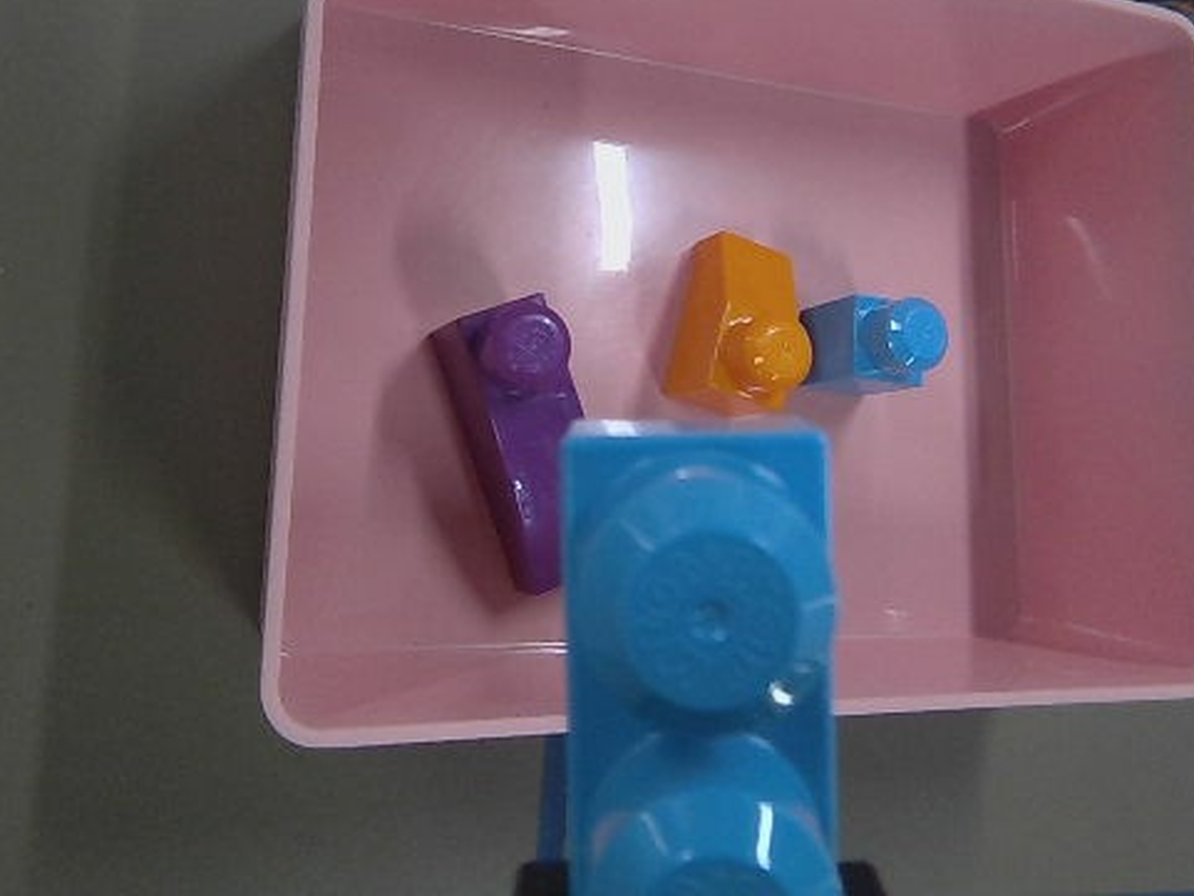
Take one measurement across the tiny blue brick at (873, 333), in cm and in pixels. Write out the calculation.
Physical span ≈ 3.5 cm
Edge pixels: (873, 296), (873, 390)
Span in pixels = 390 - 296 = 94 px
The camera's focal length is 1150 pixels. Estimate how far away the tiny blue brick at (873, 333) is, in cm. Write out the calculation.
Depth = focal length * physical span / span in pixels = 1150 * 3.5 / 94 = 42.8 cm
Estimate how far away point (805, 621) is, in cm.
13.5
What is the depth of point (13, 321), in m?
0.354
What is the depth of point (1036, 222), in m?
0.493
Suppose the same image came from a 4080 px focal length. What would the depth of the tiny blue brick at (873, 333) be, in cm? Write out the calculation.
Depth = focal length * physical span / span in pixels = 4080 * 3.5 / 94 = 151.9 cm
